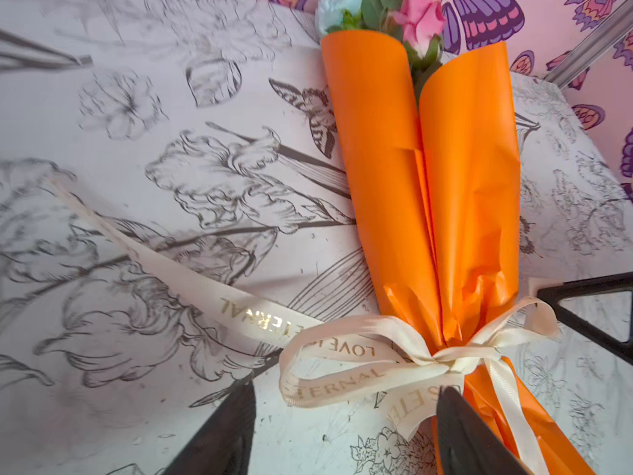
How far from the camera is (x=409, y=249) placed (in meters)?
0.216

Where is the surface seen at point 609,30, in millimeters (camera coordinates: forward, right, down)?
(534, 566, -373)

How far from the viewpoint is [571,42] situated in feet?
1.849

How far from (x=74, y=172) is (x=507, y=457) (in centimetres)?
26.2

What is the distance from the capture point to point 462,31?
490 mm

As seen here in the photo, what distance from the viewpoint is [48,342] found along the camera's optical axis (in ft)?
0.581

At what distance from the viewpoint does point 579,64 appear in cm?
58.9

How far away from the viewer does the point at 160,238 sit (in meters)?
0.216

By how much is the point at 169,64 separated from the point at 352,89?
0.528ft

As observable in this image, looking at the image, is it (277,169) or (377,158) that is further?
(277,169)

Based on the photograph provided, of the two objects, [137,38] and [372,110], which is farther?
[137,38]

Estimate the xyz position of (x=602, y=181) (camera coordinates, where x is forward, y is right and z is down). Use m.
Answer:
(0.496, 0.504, -0.093)

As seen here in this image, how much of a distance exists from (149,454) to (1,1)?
317mm

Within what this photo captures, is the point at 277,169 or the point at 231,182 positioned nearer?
the point at 231,182

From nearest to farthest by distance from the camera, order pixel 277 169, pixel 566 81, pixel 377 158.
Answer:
pixel 377 158 < pixel 277 169 < pixel 566 81

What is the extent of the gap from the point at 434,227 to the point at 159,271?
0.185m

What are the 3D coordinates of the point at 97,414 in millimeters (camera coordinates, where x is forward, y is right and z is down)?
(172, -111, 84)

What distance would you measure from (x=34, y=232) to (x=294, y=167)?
0.174m

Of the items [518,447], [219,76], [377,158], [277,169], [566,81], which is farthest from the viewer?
[566,81]

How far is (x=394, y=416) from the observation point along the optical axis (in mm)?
189

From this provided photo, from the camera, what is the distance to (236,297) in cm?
20.8

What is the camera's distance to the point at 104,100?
24.3cm

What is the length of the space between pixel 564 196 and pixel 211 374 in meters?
0.508
